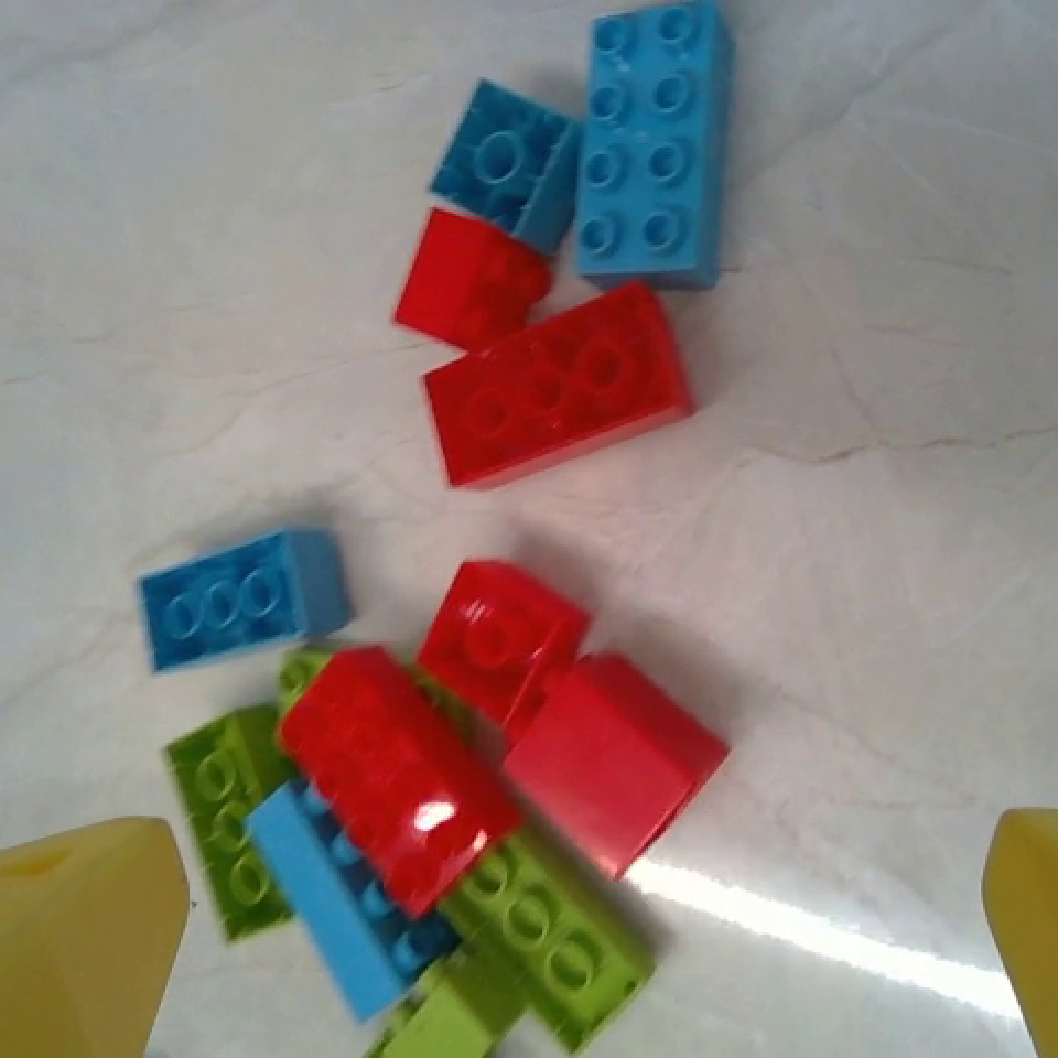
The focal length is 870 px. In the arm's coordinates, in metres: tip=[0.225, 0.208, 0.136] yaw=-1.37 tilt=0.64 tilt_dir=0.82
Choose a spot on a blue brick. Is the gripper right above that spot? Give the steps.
Blue brick: pixel (662, 60)
Spot straight below the gripper: (787, 698)
Error right in the image: about -0.022 m
Error up in the image: about 0.153 m
Image right, in the arm's axes = (cos(yaw), sin(yaw)) = (cos(-1.37), sin(-1.37)) = (0.199, -0.980)
Image up, in the arm's axes = (-sin(yaw), cos(yaw)) = (0.980, 0.199)
Move = error right * image right + error up * image up = -0.022 * (0.199, -0.980) + 0.153 * (0.980, 0.199) = (0.146, 0.052) m
Goal = tip + move = (0.225, 0.208) + (0.146, 0.052) = (0.371, 0.260) m
Length of the move = sqrt(0.146^2 + 0.052^2) = 0.155 m
Lined up (within 0.02 m)? 0.155 >= 0.02, so no
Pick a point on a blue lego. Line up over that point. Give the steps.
Blue lego: pixel (272, 589)
Spot straight below the gripper: (787, 698)
Error right in the image: about -0.149 m
Error up in the image: about 0.027 m
Image right, in the arm's axes = (cos(yaw), sin(yaw)) = (cos(-1.37), sin(-1.37)) = (0.199, -0.980)
Image up, in the arm's axes = (-sin(yaw), cos(yaw)) = (0.980, 0.199)
Move = error right * image right + error up * image up = -0.149 * (0.199, -0.980) + 0.027 * (0.980, 0.199) = (-0.003, 0.151) m
Goal = tip + move = (0.225, 0.208) + (-0.003, 0.151) = (0.222, 0.359) m
Length of the move = sqrt((-0.003)^2 + 0.151^2) = 0.151 m
Lined up before moving (within 0.02 m)? 0.151 >= 0.02, so no
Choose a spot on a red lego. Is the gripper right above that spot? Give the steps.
Red lego: pixel (585, 380)
Spot straight below the gripper: (787, 698)
Error right in the image: about -0.043 m
Error up in the image: about 0.078 m
Image right, in the arm's axes = (cos(yaw), sin(yaw)) = (cos(-1.37), sin(-1.37)) = (0.199, -0.980)
Image up, in the arm's axes = (-sin(yaw), cos(yaw)) = (0.980, 0.199)
Move = error right * image right + error up * image up = -0.043 * (0.199, -0.980) + 0.078 * (0.980, 0.199) = (0.068, 0.058) m
Goal = tip + move = (0.225, 0.208) + (0.068, 0.058) = (0.293, 0.266) m
Length of the move = sqrt(0.068^2 + 0.058^2) = 0.089 m
Lined up (within 0.02 m)? 0.089 >= 0.02, so no
